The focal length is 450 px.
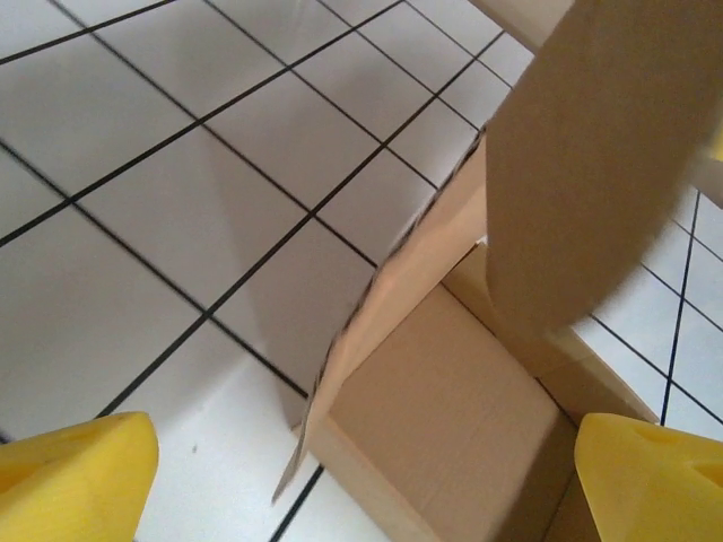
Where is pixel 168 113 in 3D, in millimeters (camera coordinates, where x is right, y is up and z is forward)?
(-128, 107, 298)

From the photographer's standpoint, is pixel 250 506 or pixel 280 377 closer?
pixel 250 506

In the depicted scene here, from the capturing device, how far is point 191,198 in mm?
276

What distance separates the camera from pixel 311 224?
0.300 meters

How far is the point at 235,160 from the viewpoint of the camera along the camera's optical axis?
30.1cm

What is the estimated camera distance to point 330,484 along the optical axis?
0.231 m

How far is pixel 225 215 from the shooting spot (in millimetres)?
279

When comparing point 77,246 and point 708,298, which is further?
point 708,298

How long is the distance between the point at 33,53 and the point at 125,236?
144 millimetres

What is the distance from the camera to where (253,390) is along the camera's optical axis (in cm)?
23.8

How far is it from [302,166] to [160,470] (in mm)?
209

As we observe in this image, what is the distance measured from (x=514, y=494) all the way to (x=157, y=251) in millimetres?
254

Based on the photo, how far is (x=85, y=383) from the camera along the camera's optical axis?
8.31 inches

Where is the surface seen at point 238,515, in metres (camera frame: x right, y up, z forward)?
(-0.057, -0.115, 0.210)

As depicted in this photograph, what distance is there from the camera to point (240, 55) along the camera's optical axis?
34.7 cm

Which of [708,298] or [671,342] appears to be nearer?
[671,342]

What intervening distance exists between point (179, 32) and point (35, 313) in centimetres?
23.5
